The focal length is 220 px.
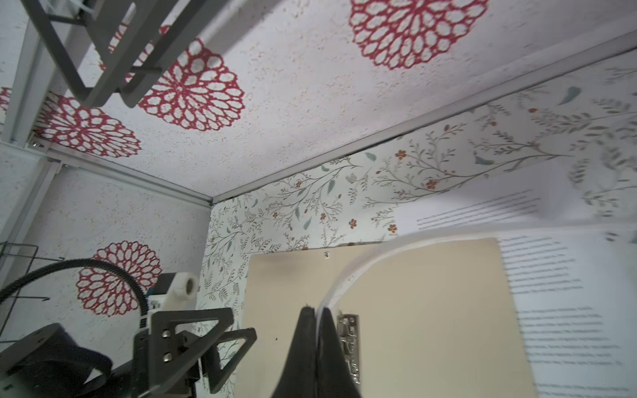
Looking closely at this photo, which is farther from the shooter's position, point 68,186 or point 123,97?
point 68,186

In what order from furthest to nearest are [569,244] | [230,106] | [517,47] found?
[230,106] > [517,47] > [569,244]

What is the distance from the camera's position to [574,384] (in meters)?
0.22

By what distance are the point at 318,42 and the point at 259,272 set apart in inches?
17.58

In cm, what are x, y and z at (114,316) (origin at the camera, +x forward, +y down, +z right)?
(54.6, 28.3, -49.6)

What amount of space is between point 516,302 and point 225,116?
521mm

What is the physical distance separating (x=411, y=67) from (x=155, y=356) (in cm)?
46.3

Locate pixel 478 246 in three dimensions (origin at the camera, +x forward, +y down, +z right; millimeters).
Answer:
(300, 67, 219)

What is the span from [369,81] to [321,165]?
0.653 ft

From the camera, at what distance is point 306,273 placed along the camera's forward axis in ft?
1.45

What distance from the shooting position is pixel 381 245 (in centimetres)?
36.4

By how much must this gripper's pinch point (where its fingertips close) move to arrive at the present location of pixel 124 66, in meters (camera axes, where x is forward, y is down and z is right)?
(0.095, -0.152, -0.161)

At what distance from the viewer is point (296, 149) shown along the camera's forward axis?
1.751ft

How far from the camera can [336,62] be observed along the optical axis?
1.093ft

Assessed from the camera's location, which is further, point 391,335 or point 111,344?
point 111,344

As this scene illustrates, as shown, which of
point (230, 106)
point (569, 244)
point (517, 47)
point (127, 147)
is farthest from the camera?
point (127, 147)

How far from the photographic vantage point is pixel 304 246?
0.47m

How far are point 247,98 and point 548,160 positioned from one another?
454 mm

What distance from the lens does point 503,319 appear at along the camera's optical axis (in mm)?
266

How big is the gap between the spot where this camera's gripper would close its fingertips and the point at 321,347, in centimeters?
2.5

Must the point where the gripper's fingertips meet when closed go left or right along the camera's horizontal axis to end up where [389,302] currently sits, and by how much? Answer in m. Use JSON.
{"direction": "right", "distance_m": 0.114}

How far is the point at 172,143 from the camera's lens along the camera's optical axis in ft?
1.68

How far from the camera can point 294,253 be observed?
47.5 centimetres

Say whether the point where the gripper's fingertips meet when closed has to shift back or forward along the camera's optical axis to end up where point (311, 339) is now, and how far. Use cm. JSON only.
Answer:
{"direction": "back", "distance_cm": 2.1}

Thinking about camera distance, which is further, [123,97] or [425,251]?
[425,251]

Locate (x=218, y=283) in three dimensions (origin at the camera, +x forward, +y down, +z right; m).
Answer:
(0.602, 0.227, -0.264)

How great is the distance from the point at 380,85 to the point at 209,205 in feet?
2.20
